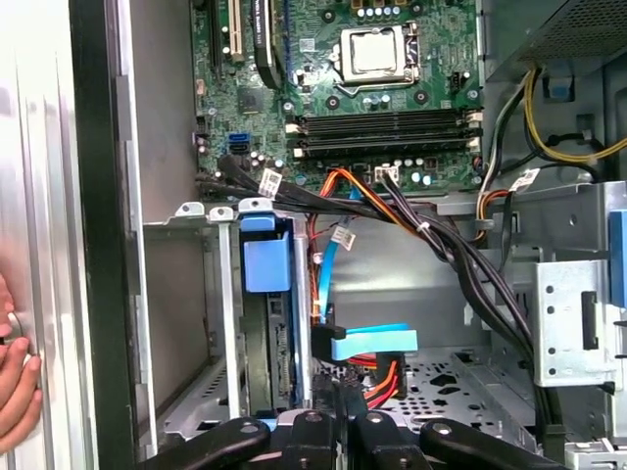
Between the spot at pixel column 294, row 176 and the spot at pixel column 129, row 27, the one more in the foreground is the spot at pixel column 129, row 27.
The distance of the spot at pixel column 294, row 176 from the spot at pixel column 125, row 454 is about 229mm.
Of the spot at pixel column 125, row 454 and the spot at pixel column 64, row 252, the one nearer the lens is the spot at pixel column 125, row 454.
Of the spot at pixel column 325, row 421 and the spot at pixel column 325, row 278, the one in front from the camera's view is the spot at pixel column 325, row 421.
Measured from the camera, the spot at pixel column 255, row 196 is 277mm away.
